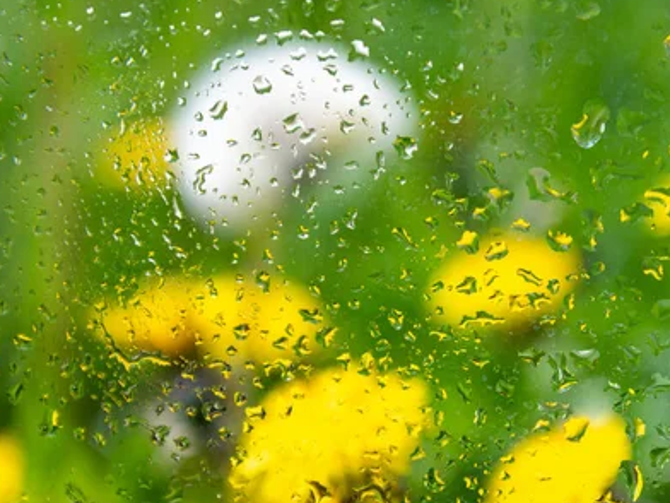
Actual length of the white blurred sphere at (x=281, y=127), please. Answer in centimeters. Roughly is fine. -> I'd say 5 cm.
